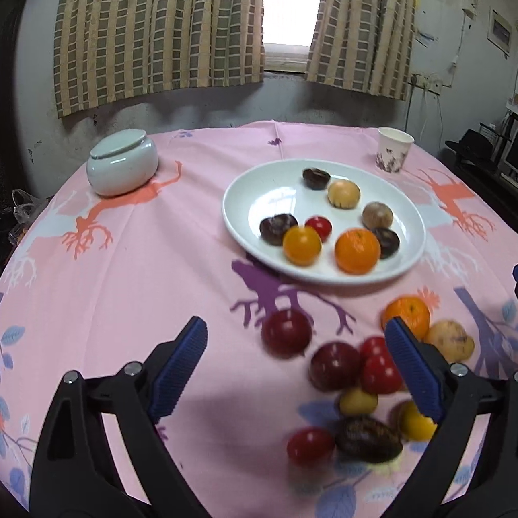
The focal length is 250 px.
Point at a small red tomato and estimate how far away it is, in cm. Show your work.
Position in the image: (323, 223)
Endpoints: (311, 217), (329, 234)
Size in the image = √((329 - 311)² + (234 - 217)²) = 25 px
Real size ≈ 2.7 cm
Depth = focal length · real size / size in the image = 250 · 2.7 / 25 = 27.0 cm
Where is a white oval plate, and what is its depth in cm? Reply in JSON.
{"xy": [271, 188], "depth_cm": 34.7}
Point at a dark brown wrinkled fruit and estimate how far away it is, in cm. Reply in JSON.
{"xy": [363, 438], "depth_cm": 12.1}
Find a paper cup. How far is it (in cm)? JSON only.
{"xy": [394, 144], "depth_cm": 38.9}
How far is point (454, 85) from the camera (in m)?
0.917
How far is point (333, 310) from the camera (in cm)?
21.4
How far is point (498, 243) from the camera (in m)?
0.317
